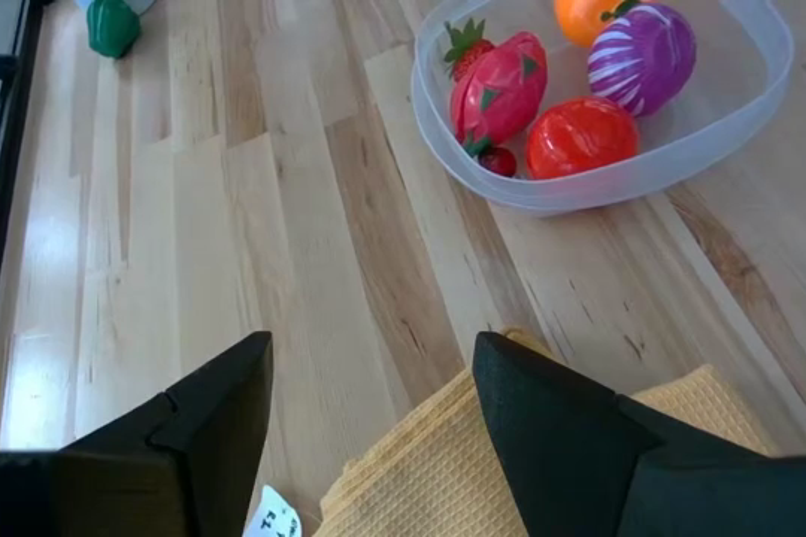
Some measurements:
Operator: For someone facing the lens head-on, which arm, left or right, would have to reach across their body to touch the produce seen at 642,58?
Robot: Right
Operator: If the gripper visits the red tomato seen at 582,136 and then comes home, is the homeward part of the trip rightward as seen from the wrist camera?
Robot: No
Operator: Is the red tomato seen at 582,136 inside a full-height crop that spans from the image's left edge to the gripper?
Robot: No
